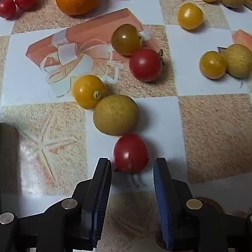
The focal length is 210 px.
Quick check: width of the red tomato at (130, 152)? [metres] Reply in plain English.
Side to side, the width of the red tomato at (130, 152) is about 0.02 metres.
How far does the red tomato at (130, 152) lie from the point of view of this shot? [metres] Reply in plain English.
In camera coordinates, the red tomato at (130, 152) has a depth of 0.12 metres.
